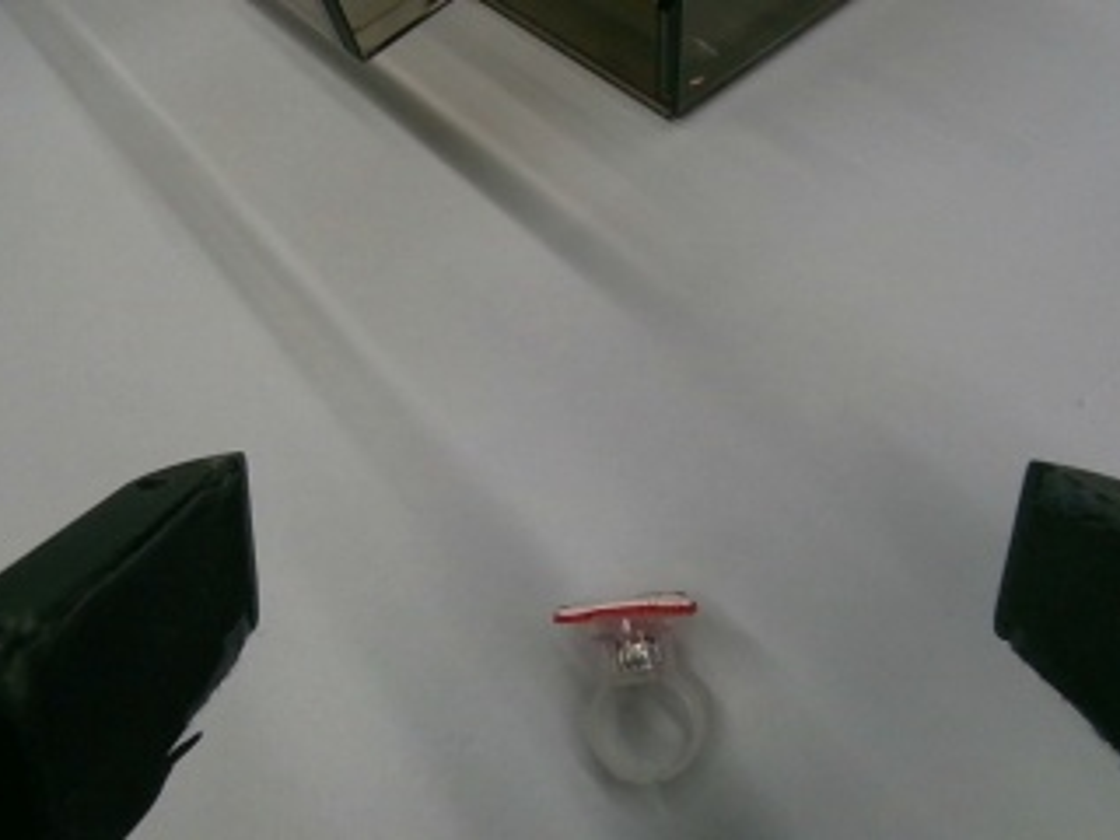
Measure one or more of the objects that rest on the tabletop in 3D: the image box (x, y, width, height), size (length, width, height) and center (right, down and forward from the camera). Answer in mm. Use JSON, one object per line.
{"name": "clear plastic ring", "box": [553, 592, 154, 192], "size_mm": [28, 22, 18], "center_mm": [14, 47, 132]}

